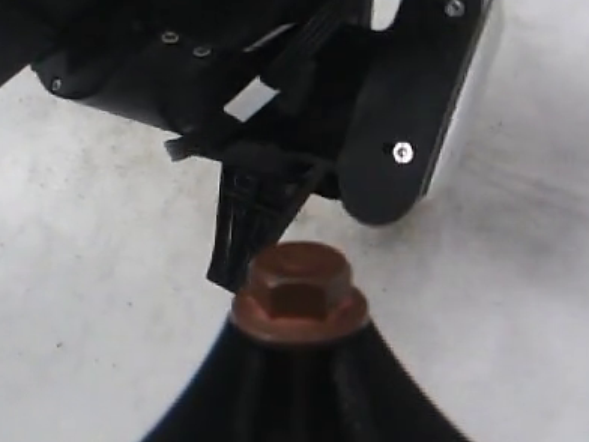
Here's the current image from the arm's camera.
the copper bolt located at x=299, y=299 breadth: 0.018 m
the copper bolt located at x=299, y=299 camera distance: 0.102 m
